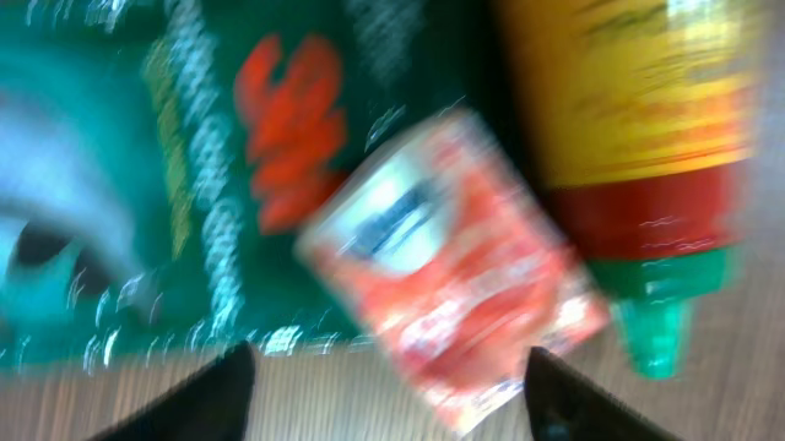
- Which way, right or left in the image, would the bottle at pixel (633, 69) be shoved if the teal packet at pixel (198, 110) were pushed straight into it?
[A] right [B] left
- [A]
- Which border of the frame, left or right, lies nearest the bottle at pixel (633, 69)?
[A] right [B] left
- [A]
